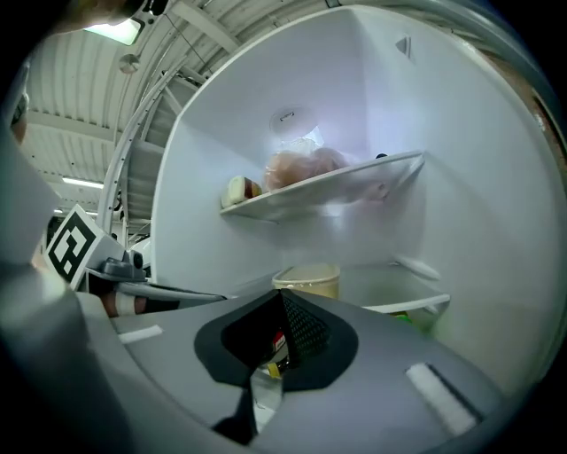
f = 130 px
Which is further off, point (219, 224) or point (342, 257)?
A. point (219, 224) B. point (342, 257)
B
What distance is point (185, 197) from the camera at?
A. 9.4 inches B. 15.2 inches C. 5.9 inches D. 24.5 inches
A
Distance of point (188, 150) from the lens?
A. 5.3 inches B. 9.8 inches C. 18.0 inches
B
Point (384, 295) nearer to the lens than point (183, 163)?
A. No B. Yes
A
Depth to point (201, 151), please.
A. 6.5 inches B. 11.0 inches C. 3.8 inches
B
